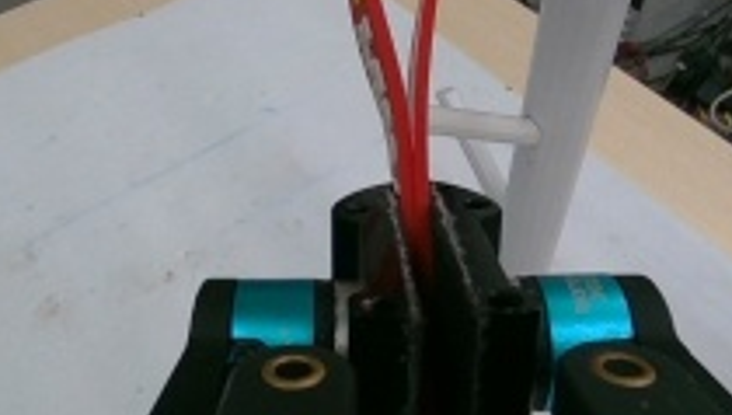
### Checking: how far is the spot at pixel (643, 197) from the spot at pixel (280, 204)? Use m.
0.173

### quick q: the spot at pixel (294, 68) under 0.18 metres from the cam?
Nope.

### Camera-to-spot at pixel (280, 204) range? Use m.
0.369

### Tell me how far into the scene the spot at pixel (245, 176) sits, measured from the camera. Use m.
0.382

### farther from camera: the spot at pixel (643, 197) or the spot at pixel (671, 74)?
spot at pixel (671, 74)

### Camera-to-spot at pixel (514, 50) range? Use m.
0.436

### From the spot at pixel (245, 176), how far is the spot at pixel (671, 74)? Use m.
1.180

### What distance separates the spot at pixel (604, 29) from the spot at pixel (514, 50)? Use m.
0.262

